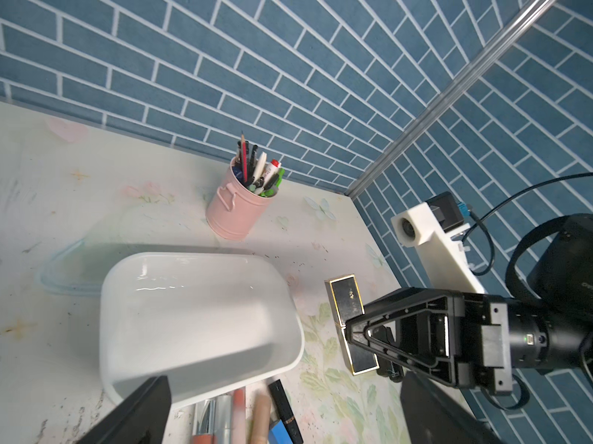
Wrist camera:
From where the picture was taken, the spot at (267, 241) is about 53 cm away.
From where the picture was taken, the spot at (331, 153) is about 78 cm away.
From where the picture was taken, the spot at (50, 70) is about 38 cm away.
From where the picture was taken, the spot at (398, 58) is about 60 cm away.
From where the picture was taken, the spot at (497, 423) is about 60 cm away.
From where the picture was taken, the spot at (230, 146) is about 61 cm away.
